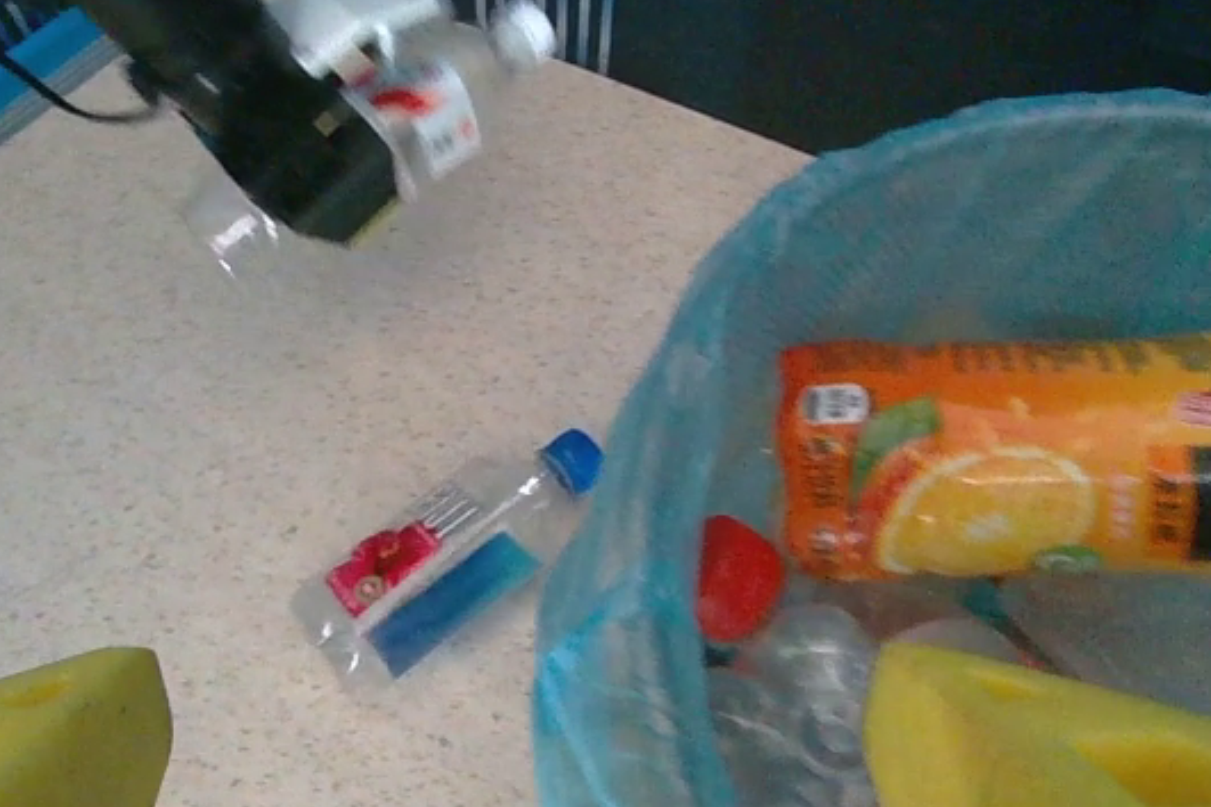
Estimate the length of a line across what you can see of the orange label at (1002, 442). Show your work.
Actual span ≈ 5.8 cm
Edges: (1001, 342), (1005, 569)
Span in the image = √((1005 − 1001)² + (569 − 342)²) = 227 px
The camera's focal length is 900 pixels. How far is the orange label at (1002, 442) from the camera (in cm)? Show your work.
Depth = focal length × actual span / span in the image = 900 × 5.8 / 227 = 23.0 cm
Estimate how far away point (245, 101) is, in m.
0.372
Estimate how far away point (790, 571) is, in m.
0.248
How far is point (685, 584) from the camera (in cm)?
16.3
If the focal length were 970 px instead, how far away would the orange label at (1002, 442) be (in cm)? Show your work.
Depth = focal length × actual span / span in the image = 970 × 5.8 / 227 = 24.8 cm
